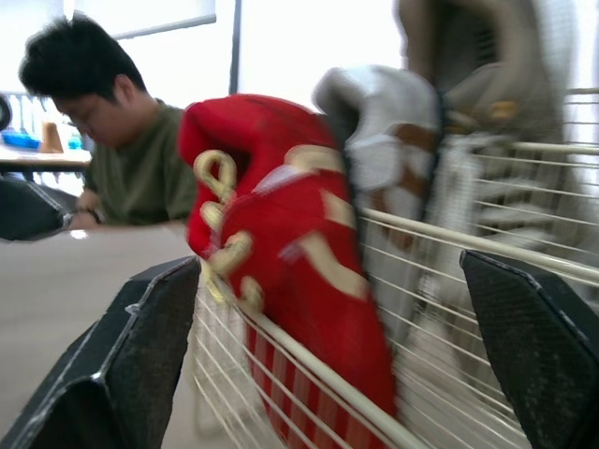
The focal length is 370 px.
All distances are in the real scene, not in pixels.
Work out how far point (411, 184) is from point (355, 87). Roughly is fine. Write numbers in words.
Fifty-three millimetres
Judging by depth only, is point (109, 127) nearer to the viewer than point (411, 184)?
No
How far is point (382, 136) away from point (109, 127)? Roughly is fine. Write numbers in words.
Eight hundred seventy-five millimetres
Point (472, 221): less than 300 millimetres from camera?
Yes
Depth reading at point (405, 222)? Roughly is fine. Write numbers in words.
One hundred fifty-four millimetres
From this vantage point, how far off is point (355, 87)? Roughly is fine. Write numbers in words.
One hundred seventy-two millimetres
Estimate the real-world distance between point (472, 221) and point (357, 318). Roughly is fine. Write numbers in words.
Eighty-two millimetres
